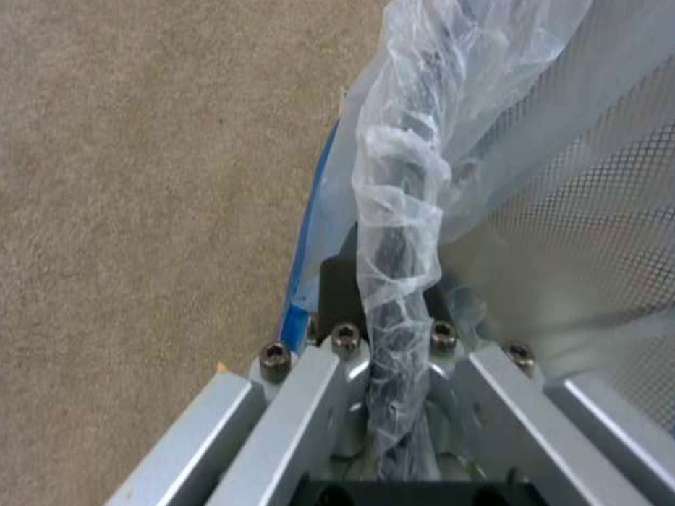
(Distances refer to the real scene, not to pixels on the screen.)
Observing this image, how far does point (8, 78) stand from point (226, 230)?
0.22 metres

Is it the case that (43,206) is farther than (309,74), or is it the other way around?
(309,74)

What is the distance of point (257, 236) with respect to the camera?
351 mm

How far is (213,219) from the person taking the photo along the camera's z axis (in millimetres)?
344

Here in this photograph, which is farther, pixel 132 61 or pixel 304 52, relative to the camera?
pixel 304 52

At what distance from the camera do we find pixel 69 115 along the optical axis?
0.33 m

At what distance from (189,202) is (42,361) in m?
0.16

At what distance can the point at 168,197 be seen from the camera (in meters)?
0.34

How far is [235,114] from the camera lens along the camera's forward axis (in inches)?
14.50

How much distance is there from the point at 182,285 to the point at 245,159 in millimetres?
113

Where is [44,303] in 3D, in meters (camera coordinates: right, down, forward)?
(-0.250, 0.033, 0.297)

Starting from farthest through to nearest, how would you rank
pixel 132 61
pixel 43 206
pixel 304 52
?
pixel 304 52 → pixel 132 61 → pixel 43 206

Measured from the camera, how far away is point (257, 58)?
0.39 meters

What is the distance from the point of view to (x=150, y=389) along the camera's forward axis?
1.000 ft

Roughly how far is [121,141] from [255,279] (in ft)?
0.53

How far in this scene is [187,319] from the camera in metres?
0.32

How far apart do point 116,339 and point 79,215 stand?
0.301 ft

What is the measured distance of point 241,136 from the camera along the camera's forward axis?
366 mm

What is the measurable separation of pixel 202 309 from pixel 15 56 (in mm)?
251

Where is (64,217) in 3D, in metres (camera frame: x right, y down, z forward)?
(-0.244, -0.024, 0.312)

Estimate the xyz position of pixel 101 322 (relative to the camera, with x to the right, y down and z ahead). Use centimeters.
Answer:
(-20.6, 4.5, 30.5)

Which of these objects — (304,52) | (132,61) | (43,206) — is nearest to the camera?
(43,206)
